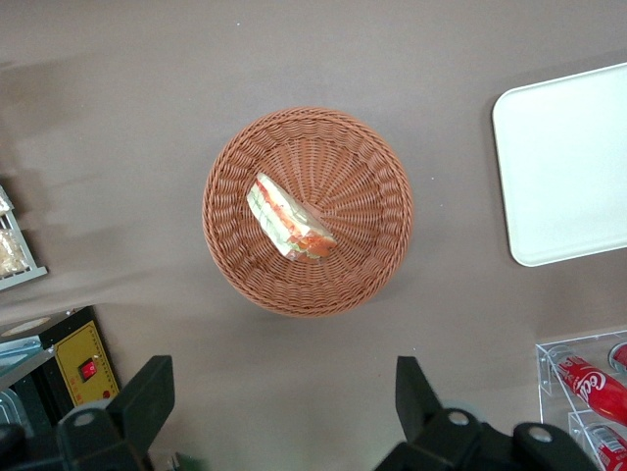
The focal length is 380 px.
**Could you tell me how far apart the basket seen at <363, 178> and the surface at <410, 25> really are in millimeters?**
222 mm or so.

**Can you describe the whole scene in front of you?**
A round woven basket with a wrapped sandwich in it sits on a plain grey surface. A white tray is at the right, with red bottles in a clear container below it, and a black and yellow device with a red switch is at the lower left. Part of a light-coloured rack or basket with wrapped items shows at the left edge, and two dark gripper fingers reach in from the bottom.

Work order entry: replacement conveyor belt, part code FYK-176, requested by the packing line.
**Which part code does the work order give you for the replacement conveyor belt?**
The part code for the replacement conveyor belt is FYK-176.

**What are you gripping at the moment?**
Nothing; the gripper is empty.

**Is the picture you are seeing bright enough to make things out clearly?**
Yes, it is well lit.

